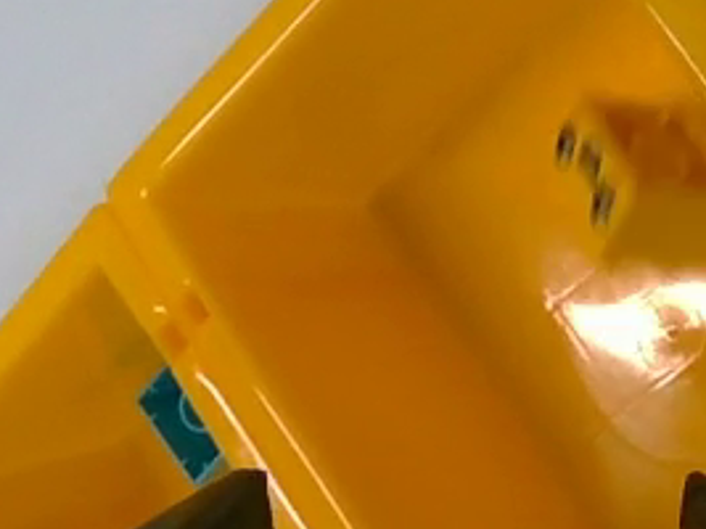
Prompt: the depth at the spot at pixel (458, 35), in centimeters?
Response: It's 22.3cm away.

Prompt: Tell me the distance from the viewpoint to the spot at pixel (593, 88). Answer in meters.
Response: It's roughly 0.245m from the lens.

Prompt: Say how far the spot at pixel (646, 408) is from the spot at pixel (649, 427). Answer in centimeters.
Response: Roughly 0.5cm in a straight line.

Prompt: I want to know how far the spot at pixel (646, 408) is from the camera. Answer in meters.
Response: Its depth is about 0.242m.

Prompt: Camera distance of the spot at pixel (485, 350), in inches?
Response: The camera is 10.4in from the spot at pixel (485, 350).

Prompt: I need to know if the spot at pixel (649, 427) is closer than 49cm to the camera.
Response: yes

